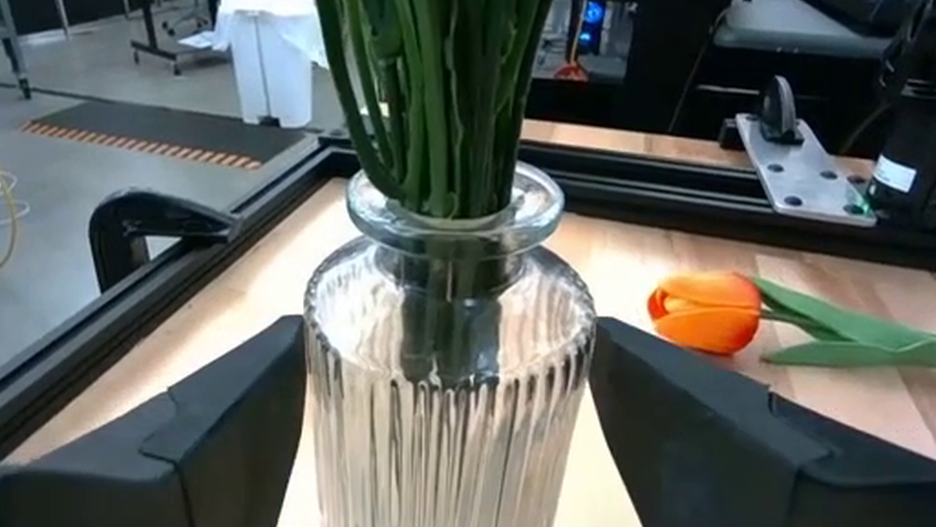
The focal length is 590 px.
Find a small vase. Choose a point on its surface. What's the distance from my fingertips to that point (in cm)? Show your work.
Where the fingertips would meet: pixel (451, 341), depth ≈ 11.0 cm
Small vase: pixel (450, 311), depth ≈ 9.4 cm
Ahead = object depth - fingertip depth = 9.4 - 11.0 = -1.6 cm
Right of the fingertips ≈ -0.2 cm
Down from the fingertips ≈ -0.7 cm
Distance = sqrt(ahead^2 + right^2 + down^2) = sqrt((-1.6)^2 + (-0.2)^2 + (-0.7)^2) = 1.8 cm
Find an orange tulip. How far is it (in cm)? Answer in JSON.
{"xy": [702, 304], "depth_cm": 24.9}
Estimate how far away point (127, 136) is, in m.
2.90
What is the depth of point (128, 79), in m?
3.74
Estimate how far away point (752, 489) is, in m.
0.06
